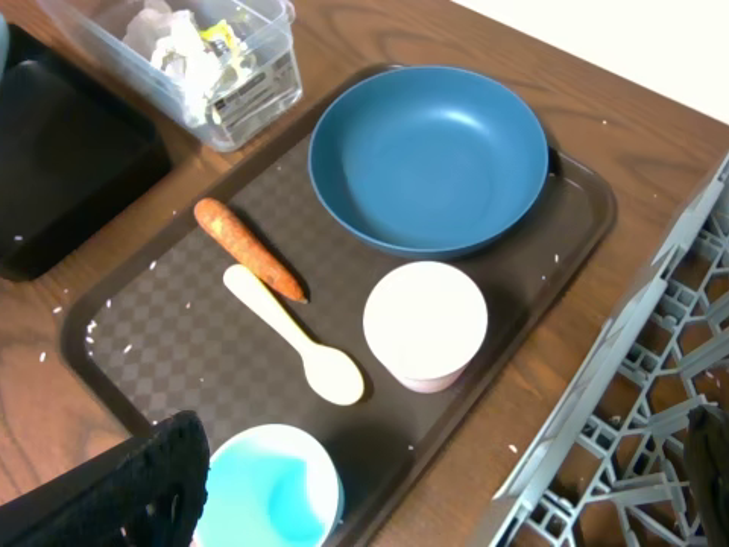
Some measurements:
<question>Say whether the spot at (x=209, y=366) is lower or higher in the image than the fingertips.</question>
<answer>higher</answer>
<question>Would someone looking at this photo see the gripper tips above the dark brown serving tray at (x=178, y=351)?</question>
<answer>no</answer>
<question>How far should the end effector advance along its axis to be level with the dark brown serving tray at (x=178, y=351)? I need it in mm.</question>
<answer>248</answer>
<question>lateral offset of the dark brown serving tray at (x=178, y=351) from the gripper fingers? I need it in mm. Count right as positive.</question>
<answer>-202</answer>
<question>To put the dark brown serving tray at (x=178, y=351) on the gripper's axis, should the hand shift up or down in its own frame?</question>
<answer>down</answer>
